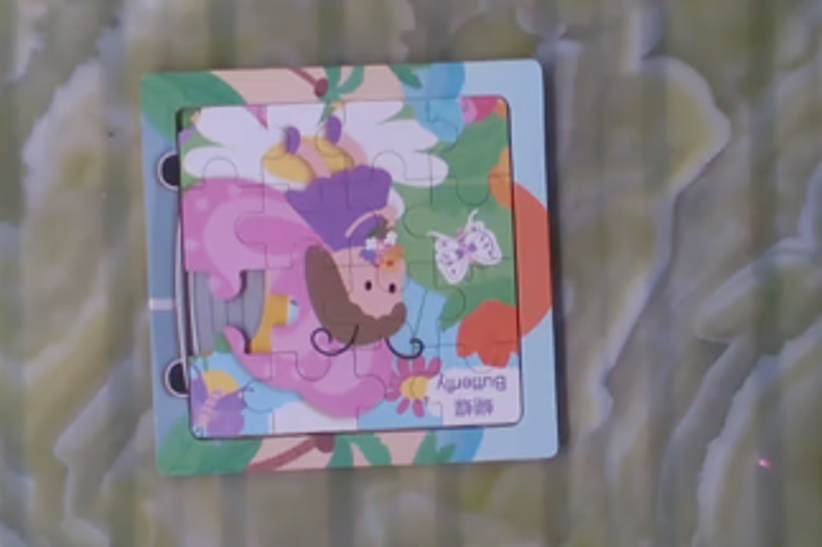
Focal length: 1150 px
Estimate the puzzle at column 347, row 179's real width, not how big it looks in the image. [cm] 14.6 cm.
